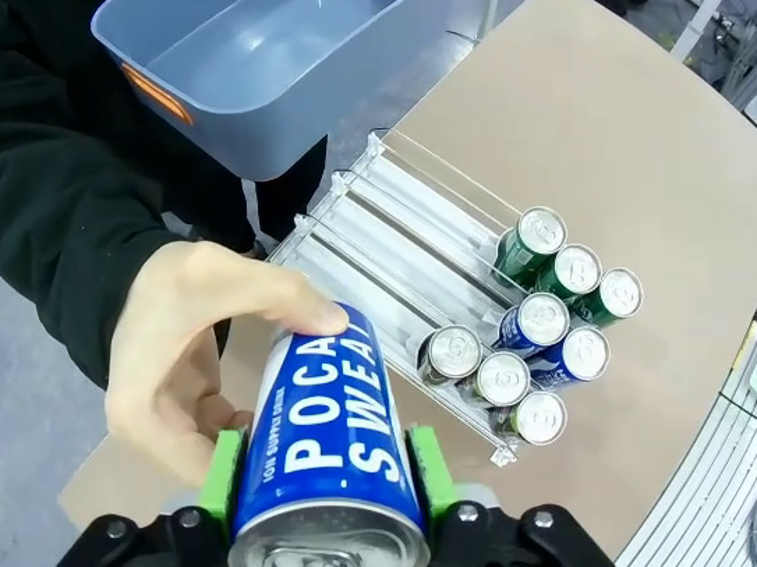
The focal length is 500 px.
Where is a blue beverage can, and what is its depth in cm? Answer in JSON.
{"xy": [329, 527], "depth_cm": 10.3}
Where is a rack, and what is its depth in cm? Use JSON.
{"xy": [393, 244], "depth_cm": 62.1}
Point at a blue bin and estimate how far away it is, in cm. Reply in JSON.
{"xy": [251, 53], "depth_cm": 42.3}
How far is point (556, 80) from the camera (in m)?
0.675
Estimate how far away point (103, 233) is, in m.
0.223
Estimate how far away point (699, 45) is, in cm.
171.8
